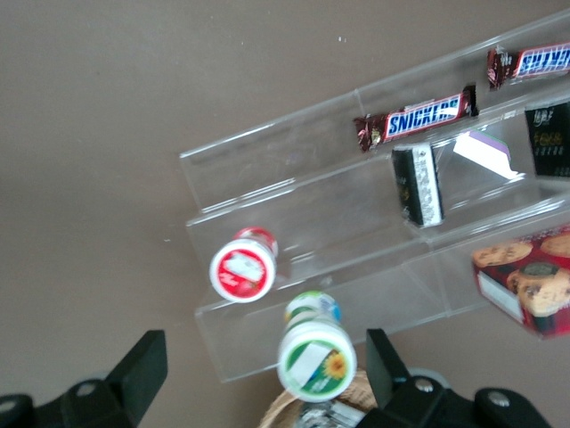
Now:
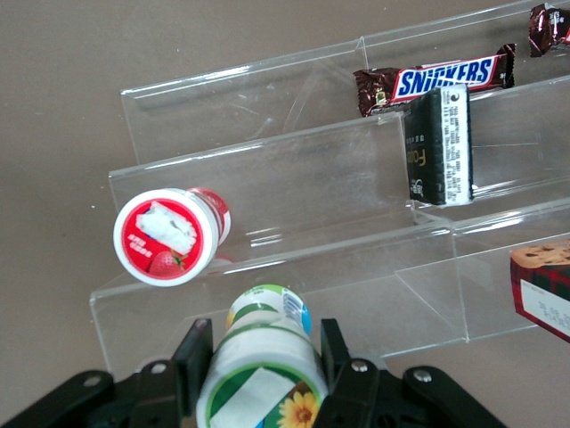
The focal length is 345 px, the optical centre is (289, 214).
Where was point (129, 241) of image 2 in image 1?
[221, 277]
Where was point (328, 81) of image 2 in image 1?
[334, 124]
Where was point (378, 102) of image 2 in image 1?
[373, 141]
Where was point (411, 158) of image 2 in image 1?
[399, 192]
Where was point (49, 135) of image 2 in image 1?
[130, 192]
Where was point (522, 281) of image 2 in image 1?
[479, 274]
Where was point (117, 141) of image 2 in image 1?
[179, 190]
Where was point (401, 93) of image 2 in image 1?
[390, 132]
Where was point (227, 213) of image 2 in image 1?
[274, 242]
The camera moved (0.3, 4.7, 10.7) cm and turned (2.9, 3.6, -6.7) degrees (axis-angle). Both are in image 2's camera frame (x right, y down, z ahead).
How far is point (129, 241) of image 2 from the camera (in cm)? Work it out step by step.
Same point in image 1: (221, 277)
Lens distortion: small
With the camera's turn undone = (221, 277) rotated by (-2.9, -3.6, 6.7) degrees = (189, 286)
Parallax in x = 189 − 129 = 60 px
Pixels from centre = 189 − 289 = -100 px
Depth = (focal length × move right − pixels from centre × move ahead) / parallax = (345 × 0.3 − (-100) × 10.7) / 60 = (103.5 − (-1070)) / 60 = 1173.5 / 60 = 19.6 cm
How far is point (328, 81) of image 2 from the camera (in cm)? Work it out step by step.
Same point in image 1: (334, 124)
Lens distortion: small
With the camera's turn undone = (334, 124) rotated by (-2.9, -3.6, 6.7) degrees = (321, 147)
Parallax in y = 147 − 81 = 66 px
Pixels from centre = 147 − 214 = -67 px
Depth = (focal length × move down − pixels from centre × move ahead) / parallax = (345 × 4.7 − (-67) × 10.7) / 66 = (1621.5 − (-716.9)) / 66 = 2338.4 / 66 = 35.4 cm
